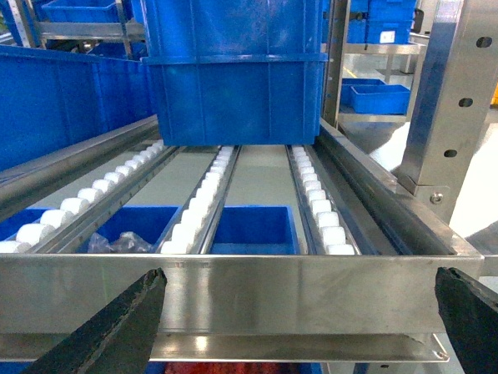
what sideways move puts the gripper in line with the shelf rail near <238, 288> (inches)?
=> Left 1.3 in.
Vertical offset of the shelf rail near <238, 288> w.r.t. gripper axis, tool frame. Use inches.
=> Down 3.9 in.
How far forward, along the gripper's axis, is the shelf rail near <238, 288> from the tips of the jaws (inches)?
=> Approx. 3.9 in.
